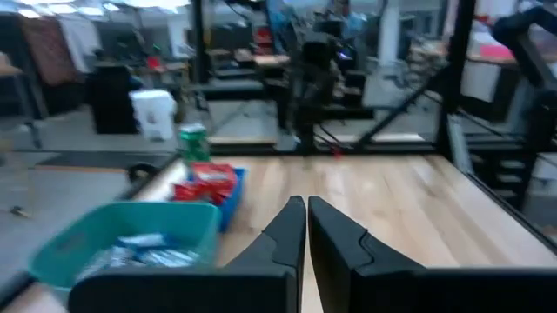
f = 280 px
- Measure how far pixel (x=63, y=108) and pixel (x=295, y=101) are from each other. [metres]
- Roughly 5.520 metres in a straight line.
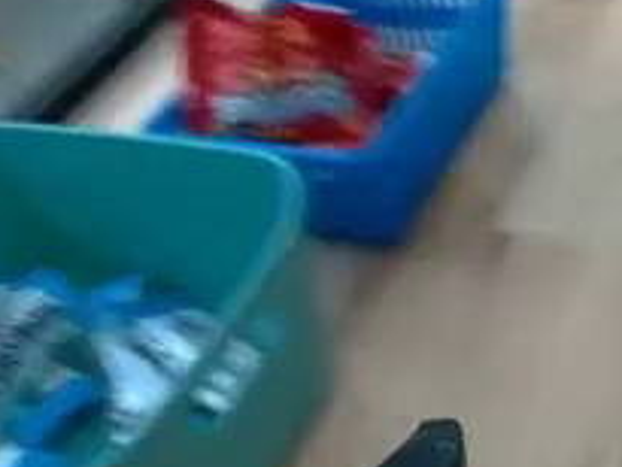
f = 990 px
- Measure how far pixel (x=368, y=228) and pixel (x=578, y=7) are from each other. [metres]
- Roughly 0.190 metres in a straight line.
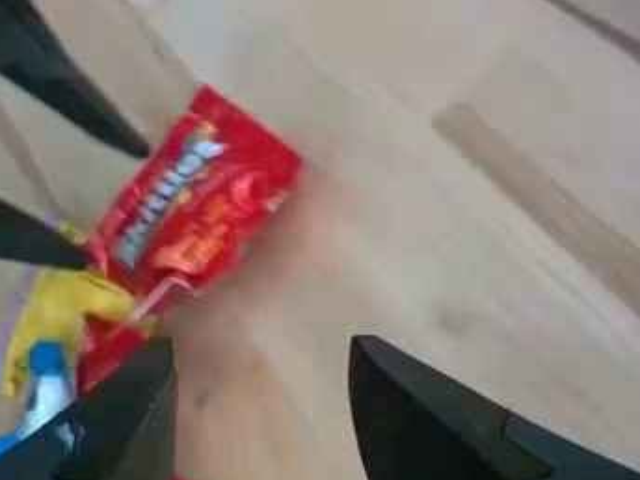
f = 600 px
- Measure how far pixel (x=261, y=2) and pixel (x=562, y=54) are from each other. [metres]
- Roughly 0.106 metres in a straight line.
